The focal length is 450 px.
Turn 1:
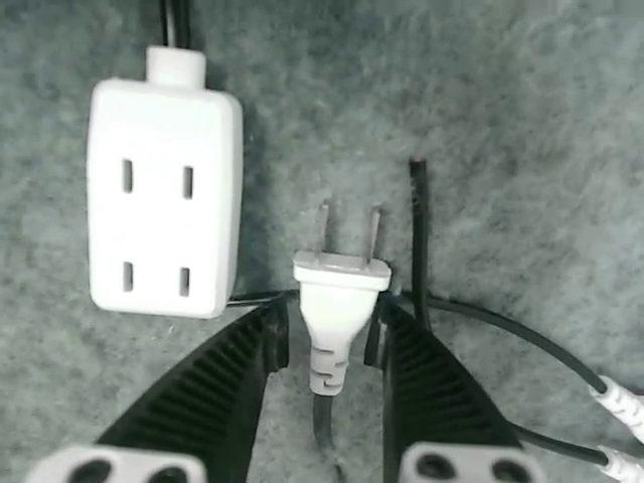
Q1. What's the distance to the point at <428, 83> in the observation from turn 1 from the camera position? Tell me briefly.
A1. Close to 10.6 centimetres.

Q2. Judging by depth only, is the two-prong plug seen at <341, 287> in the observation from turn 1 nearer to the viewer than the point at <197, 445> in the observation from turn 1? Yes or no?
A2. no

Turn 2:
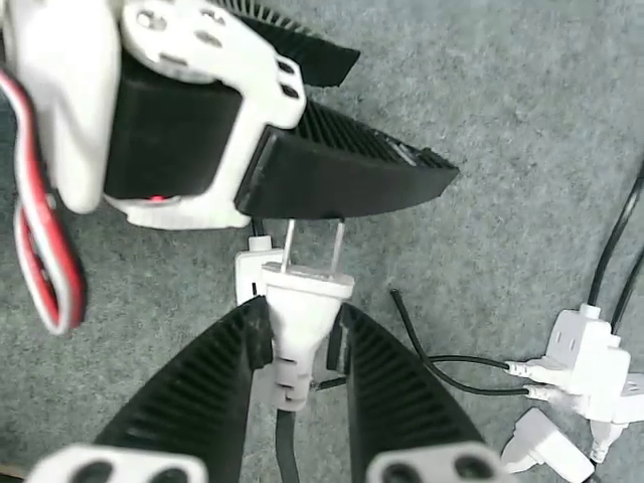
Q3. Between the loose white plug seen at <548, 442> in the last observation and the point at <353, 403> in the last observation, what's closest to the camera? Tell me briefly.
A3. The point at <353, 403> in the last observation.

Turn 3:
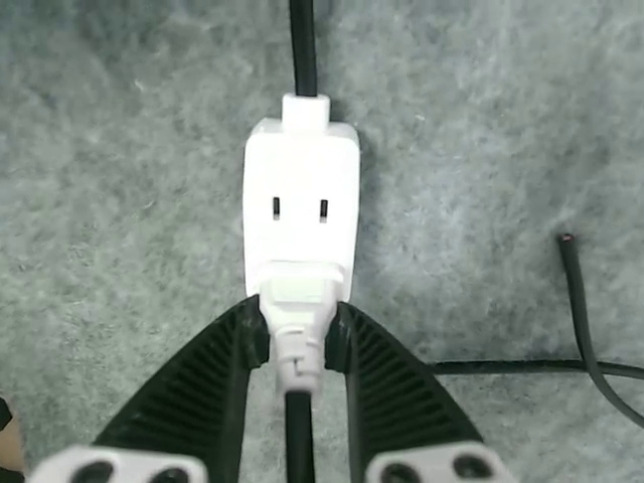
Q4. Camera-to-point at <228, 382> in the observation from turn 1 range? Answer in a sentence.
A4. The camera is 9.5 centimetres from the point at <228, 382> in the observation from turn 1.

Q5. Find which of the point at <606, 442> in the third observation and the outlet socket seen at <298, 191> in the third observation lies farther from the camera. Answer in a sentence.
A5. It's the point at <606, 442> in the third observation.

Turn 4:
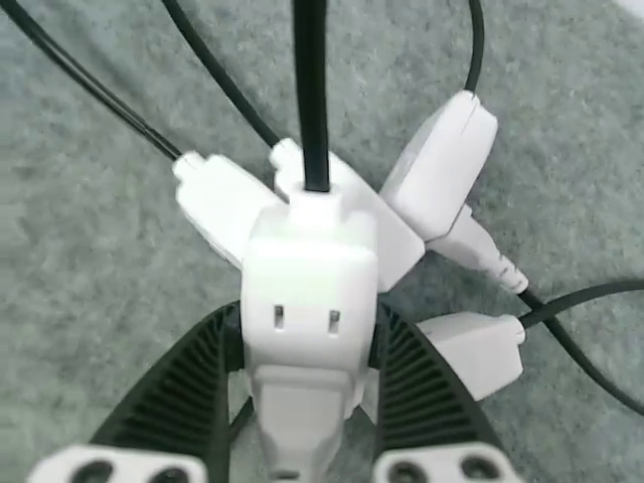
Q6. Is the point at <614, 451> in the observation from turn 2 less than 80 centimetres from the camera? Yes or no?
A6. yes

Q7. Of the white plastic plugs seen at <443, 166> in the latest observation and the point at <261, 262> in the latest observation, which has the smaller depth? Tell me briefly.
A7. The point at <261, 262> in the latest observation.

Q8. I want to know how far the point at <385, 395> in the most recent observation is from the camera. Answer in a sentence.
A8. The point at <385, 395> in the most recent observation sits about 9.4 centimetres away.

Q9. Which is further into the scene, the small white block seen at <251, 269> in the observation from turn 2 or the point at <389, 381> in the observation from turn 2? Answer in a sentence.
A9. The more distant is the small white block seen at <251, 269> in the observation from turn 2.

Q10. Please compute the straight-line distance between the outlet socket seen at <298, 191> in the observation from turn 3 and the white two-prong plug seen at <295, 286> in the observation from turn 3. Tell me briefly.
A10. Roughly 2.5 centimetres.

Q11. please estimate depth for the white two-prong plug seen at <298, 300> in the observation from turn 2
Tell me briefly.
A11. 12.1 centimetres, roughly.

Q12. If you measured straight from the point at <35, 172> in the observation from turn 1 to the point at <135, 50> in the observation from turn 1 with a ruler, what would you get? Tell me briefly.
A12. Roughly 4.1 centimetres.

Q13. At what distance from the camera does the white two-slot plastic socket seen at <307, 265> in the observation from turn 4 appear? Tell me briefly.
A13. Close to 10.0 centimetres.

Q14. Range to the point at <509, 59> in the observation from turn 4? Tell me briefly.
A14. 20.0 centimetres or so.

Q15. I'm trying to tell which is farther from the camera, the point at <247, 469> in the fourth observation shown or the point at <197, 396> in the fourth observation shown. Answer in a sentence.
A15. The point at <247, 469> in the fourth observation shown is more distant.

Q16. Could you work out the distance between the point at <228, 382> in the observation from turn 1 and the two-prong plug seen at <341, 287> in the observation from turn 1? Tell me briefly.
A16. Roughly 3.4 centimetres in a straight line.

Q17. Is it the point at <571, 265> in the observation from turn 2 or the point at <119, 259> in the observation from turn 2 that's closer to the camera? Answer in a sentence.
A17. The point at <119, 259> in the observation from turn 2 is in front.

